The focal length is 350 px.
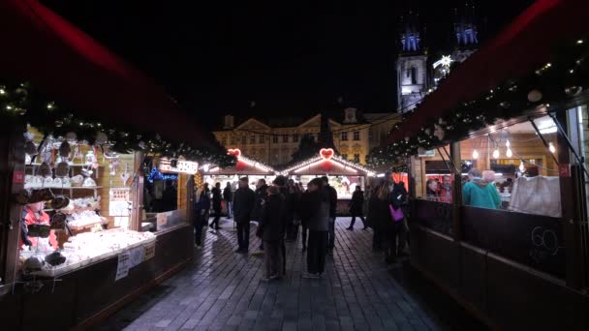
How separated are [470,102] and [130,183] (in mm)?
6273

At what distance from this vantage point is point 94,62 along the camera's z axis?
4.86 m

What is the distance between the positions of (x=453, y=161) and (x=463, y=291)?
2.13m

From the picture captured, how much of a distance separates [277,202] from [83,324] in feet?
11.6

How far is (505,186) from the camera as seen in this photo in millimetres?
9484

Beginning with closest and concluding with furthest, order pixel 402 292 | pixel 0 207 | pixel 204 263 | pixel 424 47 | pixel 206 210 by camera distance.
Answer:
pixel 0 207, pixel 402 292, pixel 204 263, pixel 206 210, pixel 424 47

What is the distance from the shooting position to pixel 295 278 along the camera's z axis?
6.97 m

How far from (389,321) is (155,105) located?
5416 mm

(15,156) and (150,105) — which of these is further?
(150,105)

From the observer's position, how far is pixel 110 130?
15.5 ft

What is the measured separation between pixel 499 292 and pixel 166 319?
427cm

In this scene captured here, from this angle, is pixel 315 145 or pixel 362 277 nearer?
pixel 362 277

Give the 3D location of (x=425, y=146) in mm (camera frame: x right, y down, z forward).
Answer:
(2548, -367, 6742)

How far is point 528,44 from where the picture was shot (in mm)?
3576

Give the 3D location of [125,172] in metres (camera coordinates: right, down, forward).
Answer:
(-3.50, 0.15, 7.20)

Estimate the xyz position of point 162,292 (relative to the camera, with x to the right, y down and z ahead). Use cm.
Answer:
(-226, 217, 593)

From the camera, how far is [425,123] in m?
6.14

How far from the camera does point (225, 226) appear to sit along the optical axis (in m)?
15.5

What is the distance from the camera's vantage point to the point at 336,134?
151ft

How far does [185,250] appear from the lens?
26.7 ft

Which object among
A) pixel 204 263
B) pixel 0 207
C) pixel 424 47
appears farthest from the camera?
pixel 424 47

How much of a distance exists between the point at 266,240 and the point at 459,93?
4.11 m

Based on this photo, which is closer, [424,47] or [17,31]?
[17,31]
